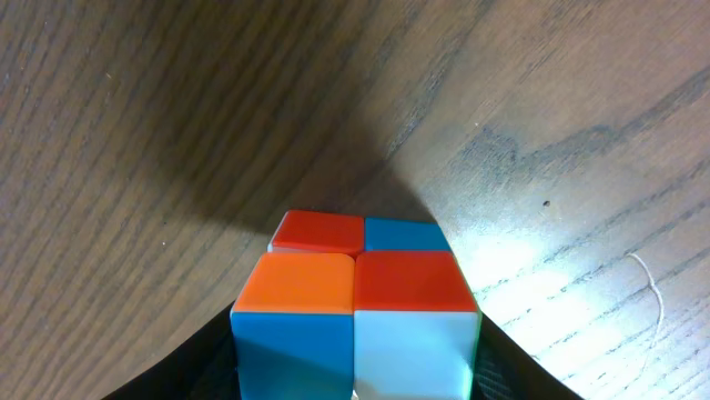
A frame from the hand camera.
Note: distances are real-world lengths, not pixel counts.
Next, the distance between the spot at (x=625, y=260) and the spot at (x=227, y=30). 14.4 centimeters.
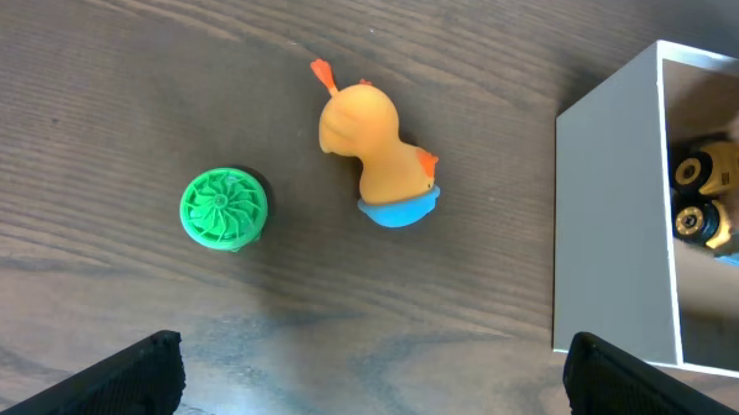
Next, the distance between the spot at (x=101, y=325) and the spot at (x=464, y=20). 35.2 centimeters.
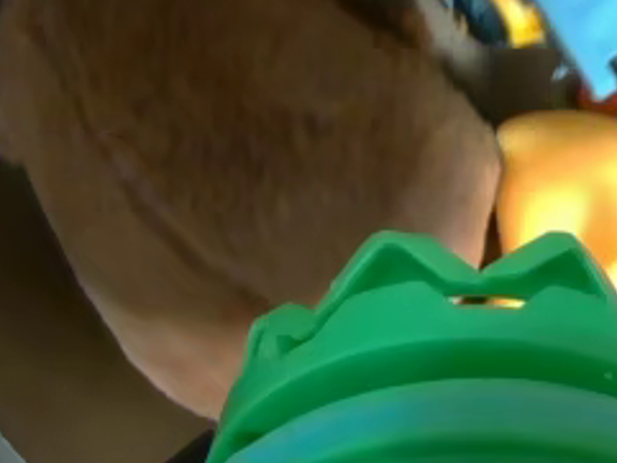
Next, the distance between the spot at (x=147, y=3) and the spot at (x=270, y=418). 10.1 centimeters.
